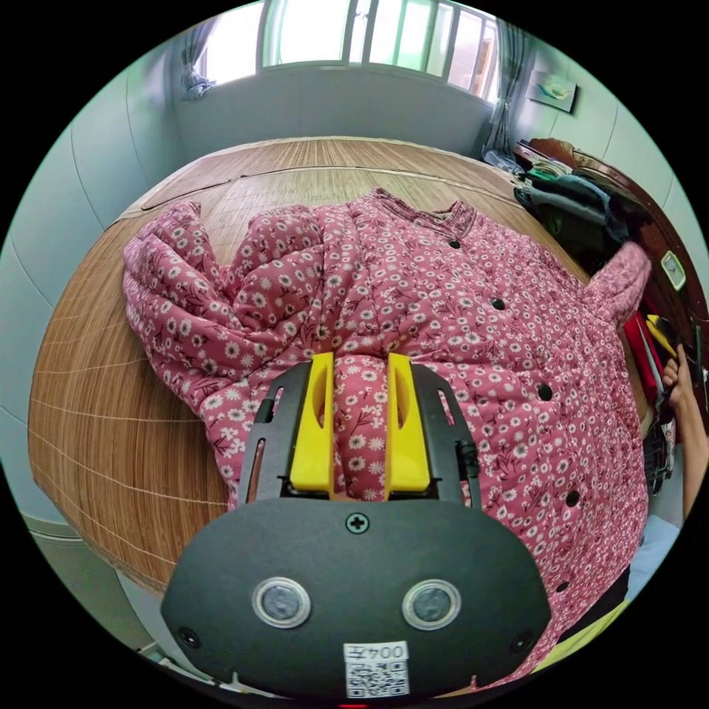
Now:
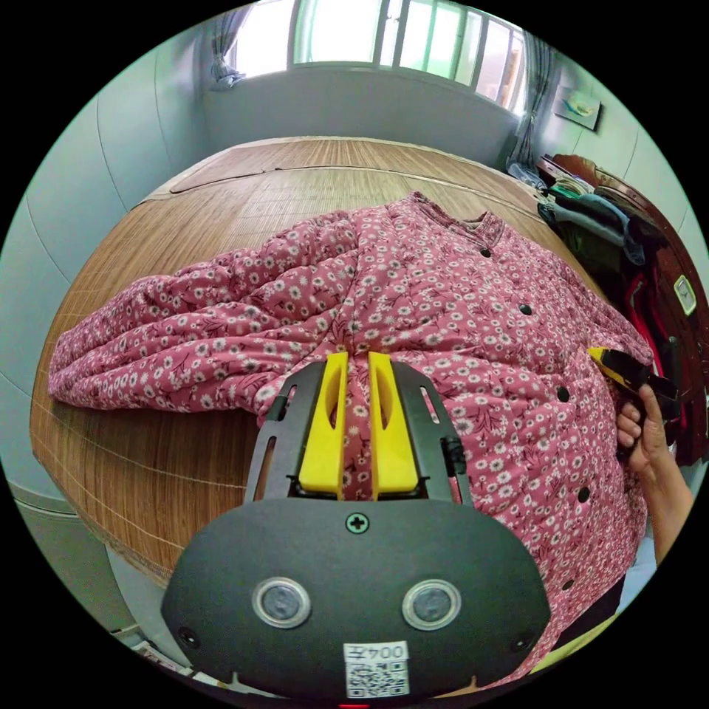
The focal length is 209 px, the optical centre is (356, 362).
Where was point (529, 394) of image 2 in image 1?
[501, 396]
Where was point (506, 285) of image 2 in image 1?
[477, 277]
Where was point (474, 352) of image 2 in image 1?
[433, 357]
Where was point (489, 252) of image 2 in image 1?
[458, 244]
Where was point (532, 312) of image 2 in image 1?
[504, 307]
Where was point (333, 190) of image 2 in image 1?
[295, 193]
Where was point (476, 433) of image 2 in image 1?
hidden
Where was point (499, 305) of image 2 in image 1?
[468, 300]
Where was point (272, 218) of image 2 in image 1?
[233, 228]
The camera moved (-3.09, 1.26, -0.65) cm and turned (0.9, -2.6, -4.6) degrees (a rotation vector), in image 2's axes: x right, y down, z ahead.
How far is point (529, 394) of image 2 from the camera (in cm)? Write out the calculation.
In image 1: (501, 396)
Lens distortion: too large to triangulate
Depth by eye ≈ 15.6 cm
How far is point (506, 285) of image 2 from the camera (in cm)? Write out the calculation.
In image 1: (477, 277)
Lens distortion: too large to triangulate
Depth by eye ≈ 23.0 cm
